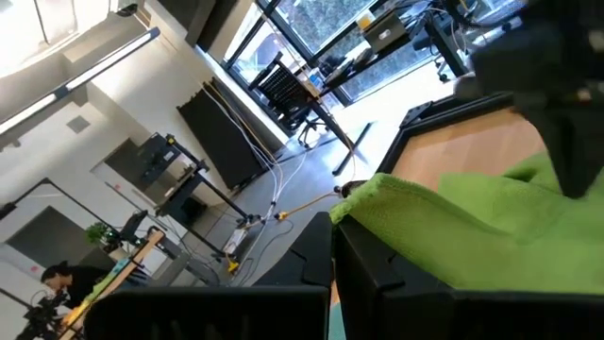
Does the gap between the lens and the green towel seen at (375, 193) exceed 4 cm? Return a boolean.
true

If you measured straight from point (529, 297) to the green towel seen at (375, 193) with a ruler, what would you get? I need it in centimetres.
6.6 cm

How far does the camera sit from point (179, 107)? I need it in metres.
4.798 m

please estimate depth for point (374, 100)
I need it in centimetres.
376.4 cm

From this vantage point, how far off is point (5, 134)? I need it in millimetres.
3076 mm

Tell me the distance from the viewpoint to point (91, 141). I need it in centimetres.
382.4 cm

